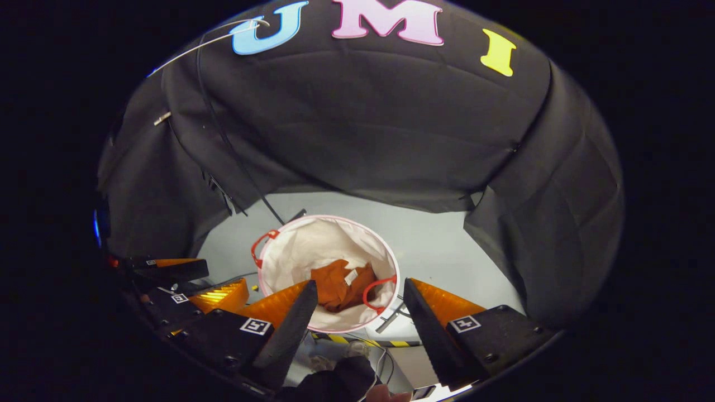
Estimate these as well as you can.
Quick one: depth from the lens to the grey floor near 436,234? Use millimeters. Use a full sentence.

Relative to the camera, the grey floor near 436,234 sits at a depth of 1104 millimeters.

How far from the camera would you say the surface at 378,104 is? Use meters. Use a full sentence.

Seen from the camera, the surface at 378,104 lies at a depth of 0.551 meters.

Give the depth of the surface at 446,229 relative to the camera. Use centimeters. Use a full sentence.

The estimated depth of the surface at 446,229 from the camera is 112.5 centimeters.

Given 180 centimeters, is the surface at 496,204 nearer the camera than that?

yes

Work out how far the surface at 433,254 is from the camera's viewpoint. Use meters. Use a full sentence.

The estimated depth of the surface at 433,254 from the camera is 1.030 meters.

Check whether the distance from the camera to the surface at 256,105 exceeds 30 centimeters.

yes

